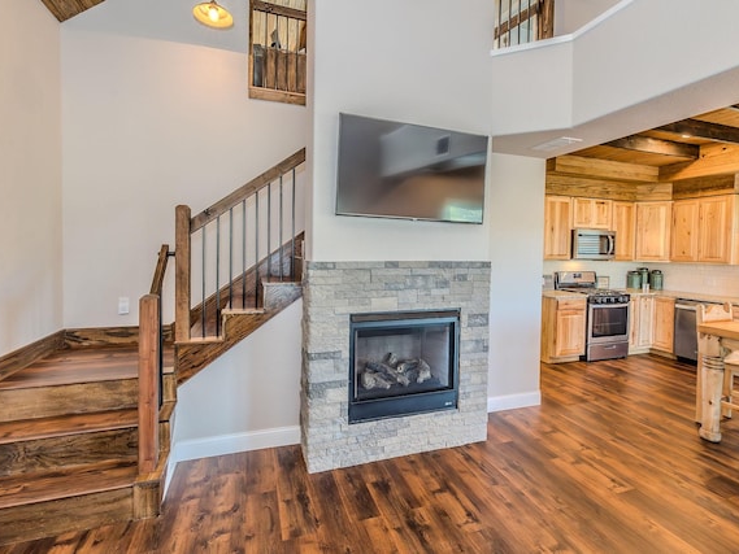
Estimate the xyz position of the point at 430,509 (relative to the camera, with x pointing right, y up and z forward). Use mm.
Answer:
(358, -1380, 2183)

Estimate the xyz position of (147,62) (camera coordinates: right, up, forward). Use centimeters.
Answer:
(-203, 196, 326)

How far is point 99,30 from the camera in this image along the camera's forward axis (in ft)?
10.3

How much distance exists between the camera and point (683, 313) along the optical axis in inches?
207

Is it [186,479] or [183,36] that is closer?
[186,479]

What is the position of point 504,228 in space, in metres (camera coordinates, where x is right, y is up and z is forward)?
(1.30, 0.47, 3.59)

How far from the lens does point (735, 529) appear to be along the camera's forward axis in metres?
2.06

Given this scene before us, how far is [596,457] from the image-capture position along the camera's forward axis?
2.79m

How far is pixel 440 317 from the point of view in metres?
2.90

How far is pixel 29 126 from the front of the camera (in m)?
2.59

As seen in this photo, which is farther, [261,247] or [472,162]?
[261,247]

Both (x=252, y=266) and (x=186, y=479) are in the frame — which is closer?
(x=186, y=479)

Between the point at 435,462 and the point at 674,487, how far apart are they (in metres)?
1.51

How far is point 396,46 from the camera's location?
270 centimetres

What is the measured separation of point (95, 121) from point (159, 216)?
0.95m

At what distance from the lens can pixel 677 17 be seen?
229 cm

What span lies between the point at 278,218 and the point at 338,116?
148 centimetres

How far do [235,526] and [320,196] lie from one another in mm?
2063

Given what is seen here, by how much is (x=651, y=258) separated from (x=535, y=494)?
517cm

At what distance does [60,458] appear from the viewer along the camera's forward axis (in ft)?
6.87

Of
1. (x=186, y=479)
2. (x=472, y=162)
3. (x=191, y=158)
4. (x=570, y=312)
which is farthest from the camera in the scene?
(x=570, y=312)

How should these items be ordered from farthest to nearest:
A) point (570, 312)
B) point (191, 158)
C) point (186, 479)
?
point (570, 312) > point (191, 158) > point (186, 479)

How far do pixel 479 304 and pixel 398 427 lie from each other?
3.86 feet
